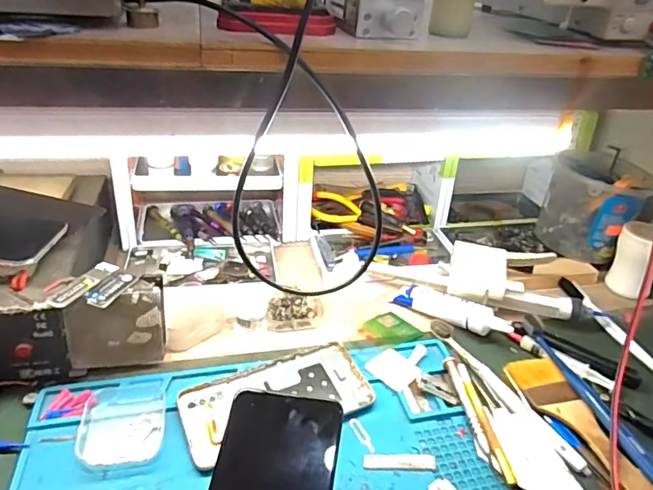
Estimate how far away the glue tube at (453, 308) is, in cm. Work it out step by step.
Opposite edges: (402, 290), (512, 332)
True size ≈ 13.0 cm
Size in pixels = √((512 - 402)² + (332 - 290)²) = 118 px
Focal length ≈ 500 px
Depth = focal length × true size / size in pixels = 500 × 13.0 / 118 = 55.1 cm
